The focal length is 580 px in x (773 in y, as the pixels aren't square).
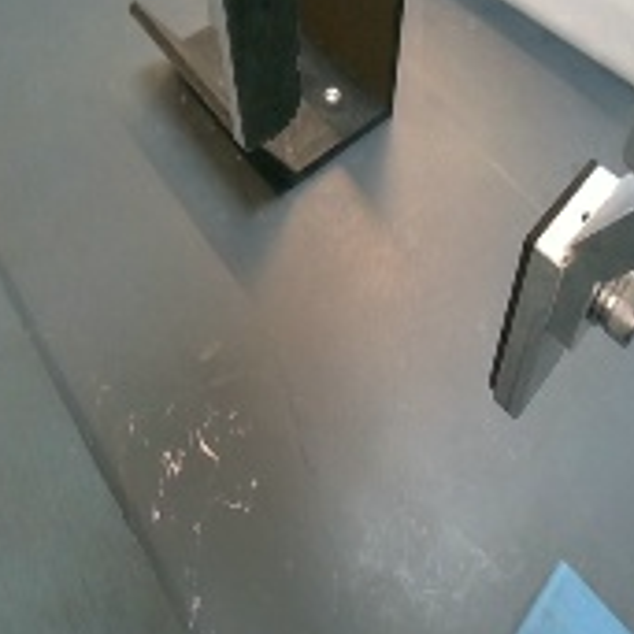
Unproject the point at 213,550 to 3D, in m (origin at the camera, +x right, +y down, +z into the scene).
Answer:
(-0.042, 0.071, 0.234)

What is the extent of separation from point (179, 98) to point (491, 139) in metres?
0.193

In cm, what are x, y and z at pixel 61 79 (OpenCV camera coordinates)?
(-15.9, -11.1, 37.3)

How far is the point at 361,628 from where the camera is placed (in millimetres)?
219

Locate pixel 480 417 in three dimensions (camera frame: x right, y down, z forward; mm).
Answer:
(76, 35, 262)

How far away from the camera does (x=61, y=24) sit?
1.312 ft

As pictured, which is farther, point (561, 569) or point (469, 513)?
point (469, 513)

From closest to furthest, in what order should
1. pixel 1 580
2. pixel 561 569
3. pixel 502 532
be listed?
pixel 1 580 → pixel 561 569 → pixel 502 532

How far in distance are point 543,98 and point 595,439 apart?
189 millimetres

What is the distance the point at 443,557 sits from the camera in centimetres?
23.2

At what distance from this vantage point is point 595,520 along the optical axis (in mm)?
239

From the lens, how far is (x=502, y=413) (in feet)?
0.862

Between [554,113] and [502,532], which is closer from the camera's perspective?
[502,532]

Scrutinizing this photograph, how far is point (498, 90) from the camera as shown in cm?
37.4

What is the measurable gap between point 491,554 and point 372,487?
0.174 feet

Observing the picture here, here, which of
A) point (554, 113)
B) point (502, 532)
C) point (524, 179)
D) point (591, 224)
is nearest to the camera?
point (591, 224)

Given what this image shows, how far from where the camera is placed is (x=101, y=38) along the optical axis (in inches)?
15.45

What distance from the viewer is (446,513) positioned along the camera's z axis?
0.241m

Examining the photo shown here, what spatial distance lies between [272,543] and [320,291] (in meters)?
0.102

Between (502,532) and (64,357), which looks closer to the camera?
(502,532)

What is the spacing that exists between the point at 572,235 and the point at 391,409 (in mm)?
167

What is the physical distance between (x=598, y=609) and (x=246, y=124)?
0.172m

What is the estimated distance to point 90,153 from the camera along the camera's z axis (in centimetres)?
34.1
